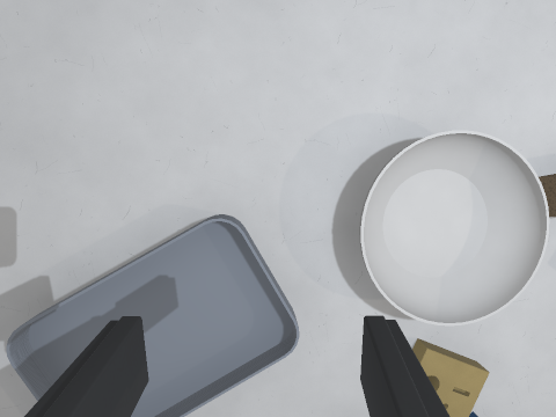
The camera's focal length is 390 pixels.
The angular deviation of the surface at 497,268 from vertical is 46 deg.
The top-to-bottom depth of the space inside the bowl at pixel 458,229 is 35mm.
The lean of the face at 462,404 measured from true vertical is 90 deg.
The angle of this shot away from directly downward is 7 deg.
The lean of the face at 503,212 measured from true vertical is 52 deg.
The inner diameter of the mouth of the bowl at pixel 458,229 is 146mm.
